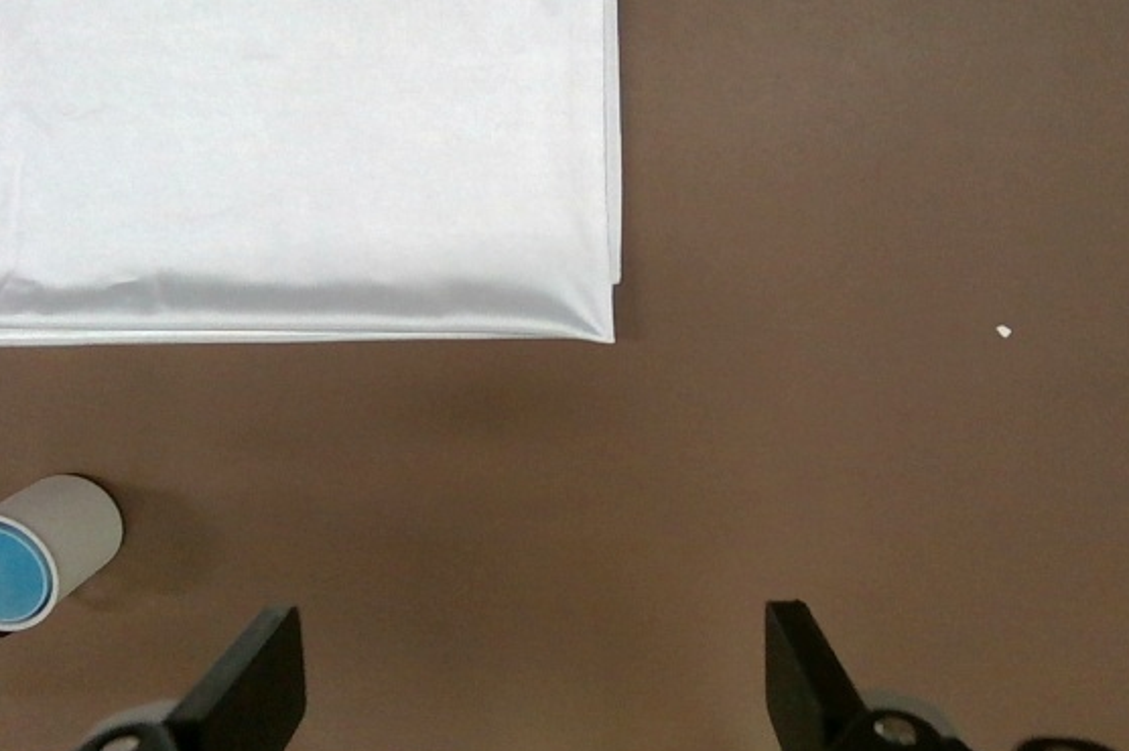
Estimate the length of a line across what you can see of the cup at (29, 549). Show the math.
True size ≈ 8.7 cm
Opposite edges: (5, 499), (56, 603)
Apparent size = √((56 − 5)² + (603 − 499)²) = 116 px
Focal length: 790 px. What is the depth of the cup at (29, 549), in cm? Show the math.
Depth = focal length × true size ÷ apparent size = 790 × 8.7 ÷ 116 = 59.2 cm
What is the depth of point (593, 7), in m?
0.525
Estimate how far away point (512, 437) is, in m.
0.609
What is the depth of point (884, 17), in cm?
52.5
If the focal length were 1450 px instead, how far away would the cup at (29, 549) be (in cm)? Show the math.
Depth = focal length × true size ÷ apparent size = 1450 × 8.7 ÷ 116 = 108.7 cm
